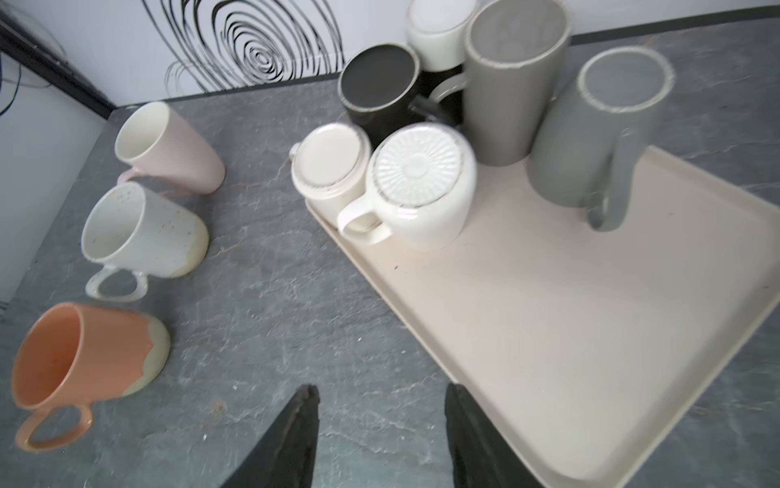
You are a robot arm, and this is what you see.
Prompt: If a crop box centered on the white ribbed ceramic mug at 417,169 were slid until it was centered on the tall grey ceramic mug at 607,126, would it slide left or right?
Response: right

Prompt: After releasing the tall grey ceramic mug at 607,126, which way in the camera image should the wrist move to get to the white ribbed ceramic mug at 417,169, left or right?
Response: left

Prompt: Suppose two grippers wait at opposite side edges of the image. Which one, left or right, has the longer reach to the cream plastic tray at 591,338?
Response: left

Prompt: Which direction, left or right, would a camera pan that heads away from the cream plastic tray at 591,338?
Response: left

